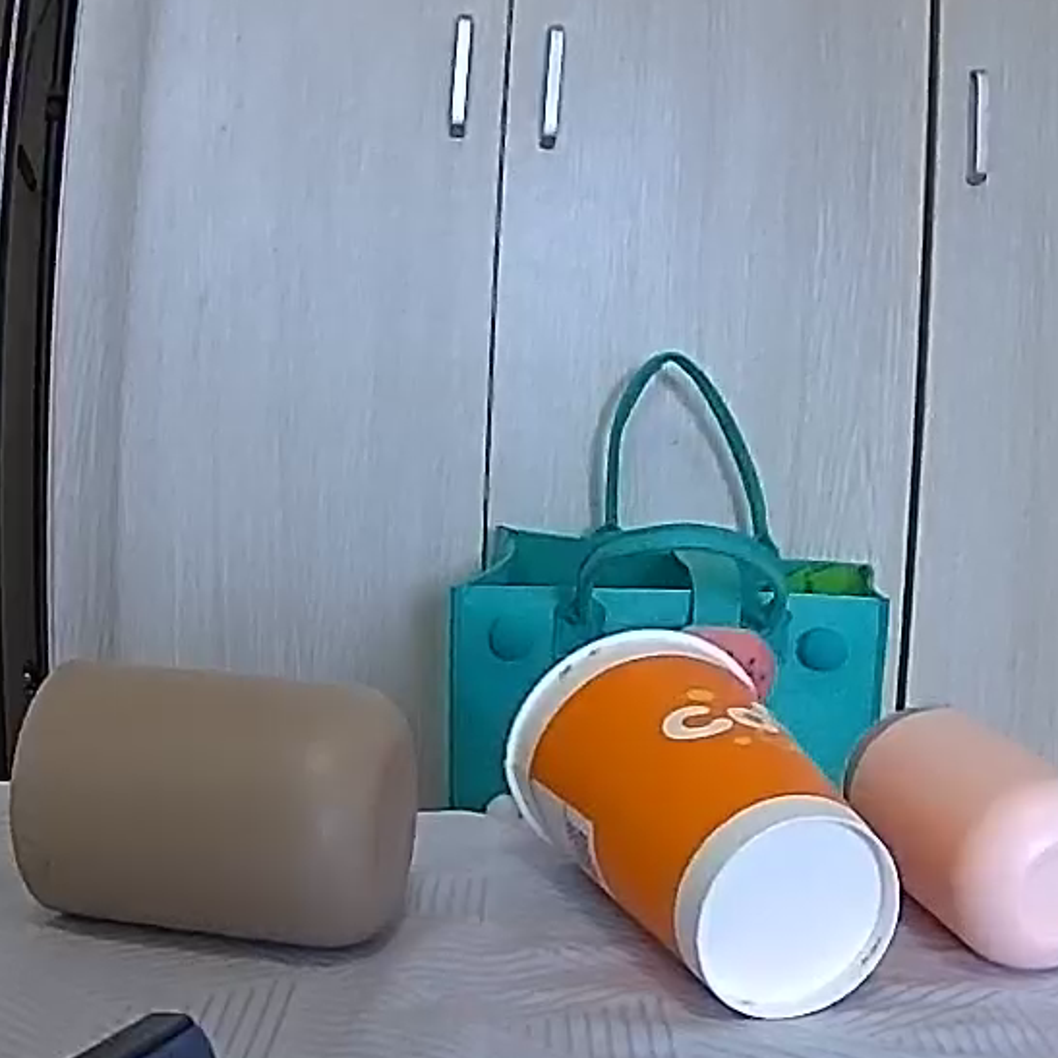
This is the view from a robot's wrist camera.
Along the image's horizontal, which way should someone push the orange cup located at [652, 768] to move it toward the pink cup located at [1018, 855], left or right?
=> Right
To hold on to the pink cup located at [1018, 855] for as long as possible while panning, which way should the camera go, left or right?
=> Right
